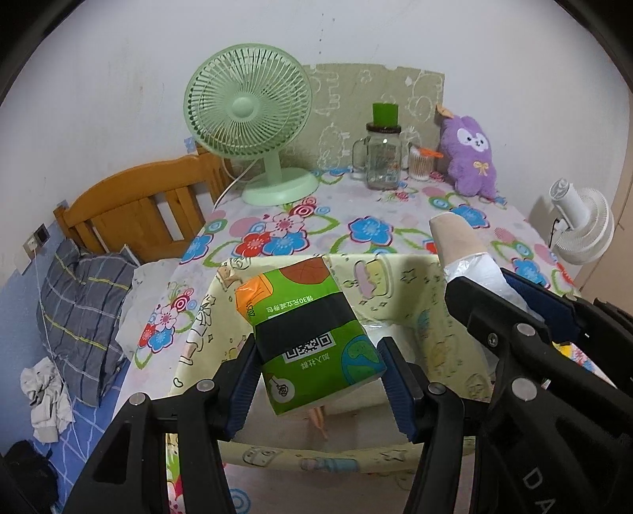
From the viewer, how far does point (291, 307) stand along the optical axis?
115mm

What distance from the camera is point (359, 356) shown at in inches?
4.02

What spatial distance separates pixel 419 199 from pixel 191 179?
23.16 inches

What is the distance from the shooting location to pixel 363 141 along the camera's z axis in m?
0.48

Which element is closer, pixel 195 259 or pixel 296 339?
pixel 296 339

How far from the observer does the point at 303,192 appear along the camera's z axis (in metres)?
0.49

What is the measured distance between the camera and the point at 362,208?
0.44 m

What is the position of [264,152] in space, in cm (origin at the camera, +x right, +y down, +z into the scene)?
(-9.8, -22.2, 38.9)

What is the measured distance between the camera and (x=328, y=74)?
1.389ft

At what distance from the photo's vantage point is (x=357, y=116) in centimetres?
50.0

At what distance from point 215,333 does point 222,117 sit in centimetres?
33.4

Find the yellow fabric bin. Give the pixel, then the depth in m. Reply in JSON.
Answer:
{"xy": [415, 284], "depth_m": 0.205}

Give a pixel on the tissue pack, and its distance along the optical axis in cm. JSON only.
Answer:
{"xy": [313, 336], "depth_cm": 10.6}

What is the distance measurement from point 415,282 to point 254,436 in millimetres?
199

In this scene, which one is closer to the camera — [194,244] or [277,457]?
[277,457]

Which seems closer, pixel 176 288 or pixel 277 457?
pixel 277 457

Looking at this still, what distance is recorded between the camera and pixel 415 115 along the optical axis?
1.576 ft

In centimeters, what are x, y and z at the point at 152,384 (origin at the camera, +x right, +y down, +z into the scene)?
(-19.6, 12.8, 21.6)

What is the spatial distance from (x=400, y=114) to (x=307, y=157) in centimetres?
27.0
